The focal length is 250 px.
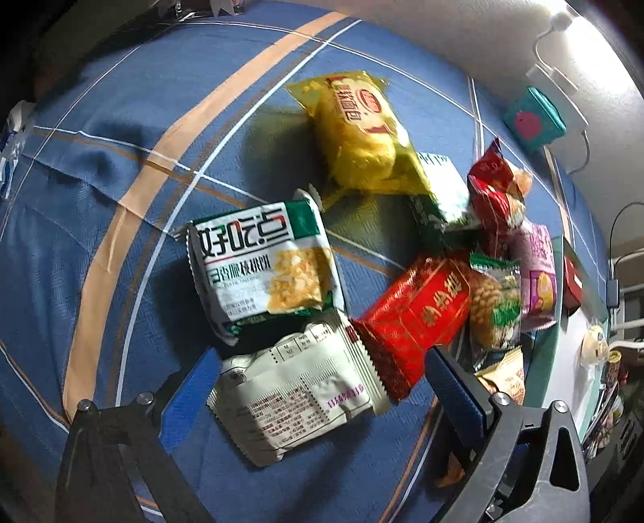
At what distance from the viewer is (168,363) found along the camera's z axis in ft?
0.357

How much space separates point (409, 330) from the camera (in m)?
0.130

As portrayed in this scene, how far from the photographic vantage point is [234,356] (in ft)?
0.367

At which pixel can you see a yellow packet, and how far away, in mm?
(358,133), 110 mm

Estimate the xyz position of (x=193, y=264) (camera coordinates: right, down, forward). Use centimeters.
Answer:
(-5.8, -0.5, 10.2)

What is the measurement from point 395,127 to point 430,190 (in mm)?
42

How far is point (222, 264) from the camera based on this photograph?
10.2 cm

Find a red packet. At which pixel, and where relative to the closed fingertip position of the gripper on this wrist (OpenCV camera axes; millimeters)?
(414, 317), offset (54, -11, 2)

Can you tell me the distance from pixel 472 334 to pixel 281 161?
6.66 inches

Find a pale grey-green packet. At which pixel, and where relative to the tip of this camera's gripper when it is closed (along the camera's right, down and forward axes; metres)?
(298, 390), offset (-0.010, 0.019, -0.024)

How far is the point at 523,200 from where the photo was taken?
5.37 inches

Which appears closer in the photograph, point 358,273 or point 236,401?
point 236,401

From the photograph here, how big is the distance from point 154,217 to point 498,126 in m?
0.393

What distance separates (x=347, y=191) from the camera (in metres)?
0.142

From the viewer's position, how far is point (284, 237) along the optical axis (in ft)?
0.354

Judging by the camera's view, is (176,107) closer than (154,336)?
No

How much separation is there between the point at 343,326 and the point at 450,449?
13.6cm

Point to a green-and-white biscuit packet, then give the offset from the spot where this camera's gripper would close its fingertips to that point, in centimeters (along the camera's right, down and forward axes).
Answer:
(262, 269), offset (-2.5, -3.7, -2.5)

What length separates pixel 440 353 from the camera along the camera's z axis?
0.095 meters

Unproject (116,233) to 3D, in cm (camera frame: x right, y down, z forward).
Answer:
(-12.5, -2.6, 11.2)
